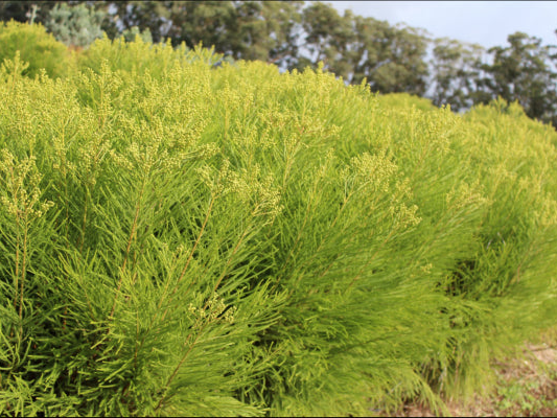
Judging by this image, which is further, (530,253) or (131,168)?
(530,253)

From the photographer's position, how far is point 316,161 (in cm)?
245

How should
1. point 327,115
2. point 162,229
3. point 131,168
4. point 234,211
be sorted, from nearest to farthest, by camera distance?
point 131,168 < point 234,211 < point 162,229 < point 327,115

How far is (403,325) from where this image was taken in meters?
2.73

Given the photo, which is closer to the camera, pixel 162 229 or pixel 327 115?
pixel 162 229

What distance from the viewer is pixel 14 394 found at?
1553 millimetres

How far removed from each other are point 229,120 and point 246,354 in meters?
1.24

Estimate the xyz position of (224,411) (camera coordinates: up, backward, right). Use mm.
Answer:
(-872, -1926, -235)

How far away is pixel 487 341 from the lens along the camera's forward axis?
3.60m

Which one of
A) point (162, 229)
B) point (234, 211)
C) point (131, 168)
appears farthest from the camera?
point (162, 229)

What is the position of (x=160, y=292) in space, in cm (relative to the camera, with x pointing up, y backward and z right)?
(-28, -150, -40)

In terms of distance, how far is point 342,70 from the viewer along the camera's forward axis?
38662mm

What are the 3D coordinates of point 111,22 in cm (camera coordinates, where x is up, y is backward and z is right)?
(1235, -2937, -1107)

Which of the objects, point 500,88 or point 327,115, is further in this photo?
point 500,88

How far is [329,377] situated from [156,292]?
46.6 inches

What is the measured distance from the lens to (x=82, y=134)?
1.66 meters

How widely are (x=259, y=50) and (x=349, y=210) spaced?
36.4 m

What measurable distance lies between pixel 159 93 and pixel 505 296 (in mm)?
2911

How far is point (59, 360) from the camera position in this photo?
1.72 m

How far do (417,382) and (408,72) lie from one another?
138 feet

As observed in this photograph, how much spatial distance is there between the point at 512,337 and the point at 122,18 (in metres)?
39.5

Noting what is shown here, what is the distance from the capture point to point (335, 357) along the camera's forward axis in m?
2.34

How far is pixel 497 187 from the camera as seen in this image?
3.64 metres
